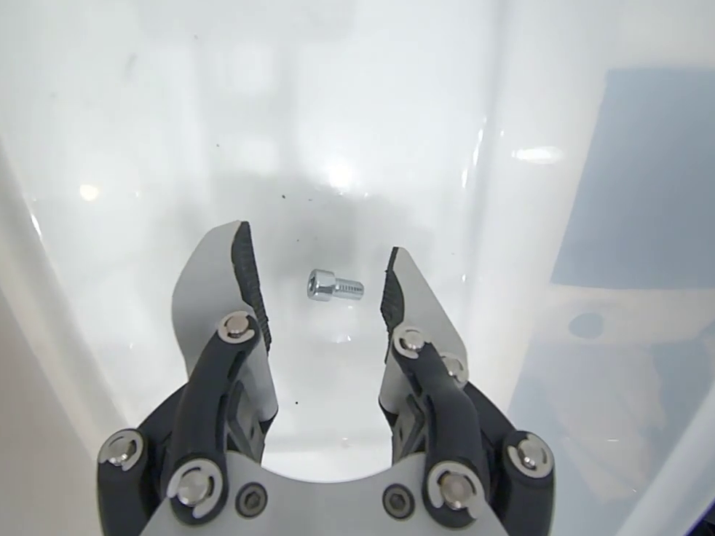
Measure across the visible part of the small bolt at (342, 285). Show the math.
True size ~ 2.4 cm
Endpoints: (307, 285), (362, 285)
Apparent size = 362 - 307 = 55 px
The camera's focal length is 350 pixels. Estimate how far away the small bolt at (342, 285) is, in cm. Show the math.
Depth = focal length * true size / apparent size = 350 * 2.4 / 55 = 15.3 cm
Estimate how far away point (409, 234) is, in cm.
13.9
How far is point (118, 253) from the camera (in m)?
0.141
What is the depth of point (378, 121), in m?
0.120
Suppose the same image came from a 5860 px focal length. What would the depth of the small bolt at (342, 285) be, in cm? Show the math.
Depth = focal length * true size / apparent size = 5860 * 2.4 / 55 = 255.7 cm
